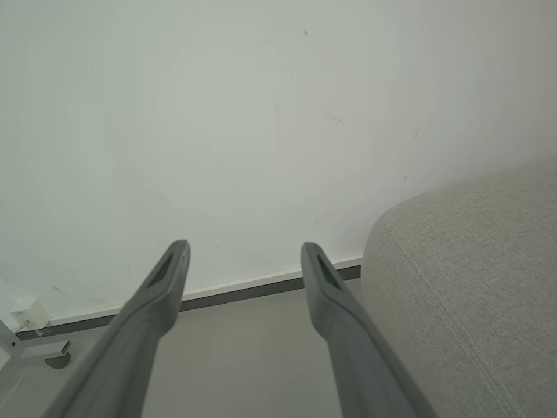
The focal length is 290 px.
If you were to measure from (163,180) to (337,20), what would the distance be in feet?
1.56

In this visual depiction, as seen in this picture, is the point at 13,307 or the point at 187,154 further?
the point at 13,307

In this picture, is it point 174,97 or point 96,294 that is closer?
point 174,97

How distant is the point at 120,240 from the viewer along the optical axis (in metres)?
0.73

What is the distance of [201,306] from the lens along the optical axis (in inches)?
32.85

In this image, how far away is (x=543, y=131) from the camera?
0.63 metres

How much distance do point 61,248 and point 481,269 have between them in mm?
928

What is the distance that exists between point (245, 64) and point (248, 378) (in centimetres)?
65.8

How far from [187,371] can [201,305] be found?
20.8 cm

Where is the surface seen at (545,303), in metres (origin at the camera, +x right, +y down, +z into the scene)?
(0.209, 0.074, 0.228)

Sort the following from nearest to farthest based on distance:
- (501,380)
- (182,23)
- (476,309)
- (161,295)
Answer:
1. (161,295)
2. (501,380)
3. (476,309)
4. (182,23)

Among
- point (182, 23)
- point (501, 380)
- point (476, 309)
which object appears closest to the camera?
point (501, 380)

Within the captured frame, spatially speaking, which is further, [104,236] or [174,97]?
[104,236]

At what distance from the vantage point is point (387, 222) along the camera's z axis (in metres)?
0.42

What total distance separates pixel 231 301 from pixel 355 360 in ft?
2.67

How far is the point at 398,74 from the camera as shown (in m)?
0.58

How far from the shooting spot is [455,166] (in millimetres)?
662

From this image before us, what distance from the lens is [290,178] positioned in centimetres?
66.3

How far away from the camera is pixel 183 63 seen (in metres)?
0.55

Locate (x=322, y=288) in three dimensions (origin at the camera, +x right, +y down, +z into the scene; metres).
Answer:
(0.013, 0.024, 0.083)

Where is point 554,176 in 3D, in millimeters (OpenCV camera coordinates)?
(318, -37, 348)

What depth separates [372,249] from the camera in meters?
0.43

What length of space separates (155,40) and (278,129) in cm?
28.9
